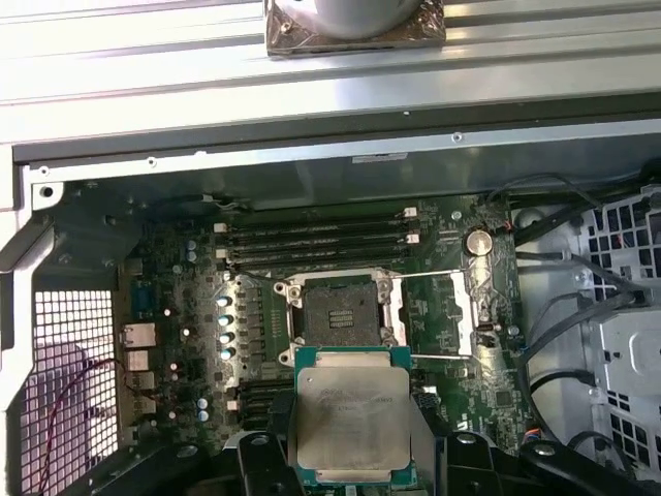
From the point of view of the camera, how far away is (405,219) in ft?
1.049

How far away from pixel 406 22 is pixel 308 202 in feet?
0.598

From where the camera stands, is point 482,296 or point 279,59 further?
point 279,59

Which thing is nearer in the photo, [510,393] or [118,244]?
[118,244]

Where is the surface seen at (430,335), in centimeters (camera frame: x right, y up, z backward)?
(8.0, -6.5, -32.2)

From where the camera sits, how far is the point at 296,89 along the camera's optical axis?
1.197 feet

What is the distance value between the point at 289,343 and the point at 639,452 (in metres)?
0.265

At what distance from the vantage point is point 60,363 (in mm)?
234

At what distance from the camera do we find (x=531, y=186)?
322 millimetres

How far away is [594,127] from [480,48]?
22.4 cm

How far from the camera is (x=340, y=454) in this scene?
15.5 cm

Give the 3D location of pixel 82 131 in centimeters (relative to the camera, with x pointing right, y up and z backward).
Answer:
(-21.8, 10.7, -35.9)

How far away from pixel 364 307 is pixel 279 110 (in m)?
0.188

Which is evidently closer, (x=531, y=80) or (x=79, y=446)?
(x=79, y=446)

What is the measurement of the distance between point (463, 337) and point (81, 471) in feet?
0.902

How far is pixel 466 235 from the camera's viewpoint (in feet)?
1.070

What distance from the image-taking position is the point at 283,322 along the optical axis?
1.066ft

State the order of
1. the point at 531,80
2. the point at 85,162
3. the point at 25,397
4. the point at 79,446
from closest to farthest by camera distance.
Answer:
the point at 85,162, the point at 25,397, the point at 79,446, the point at 531,80

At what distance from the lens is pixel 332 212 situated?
1.083ft

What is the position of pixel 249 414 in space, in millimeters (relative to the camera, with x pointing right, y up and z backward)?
(-61, -126, -316)

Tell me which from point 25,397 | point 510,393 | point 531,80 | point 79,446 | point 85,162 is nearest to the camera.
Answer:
point 85,162

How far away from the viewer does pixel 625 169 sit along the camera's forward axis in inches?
11.69

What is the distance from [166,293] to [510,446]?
0.296m
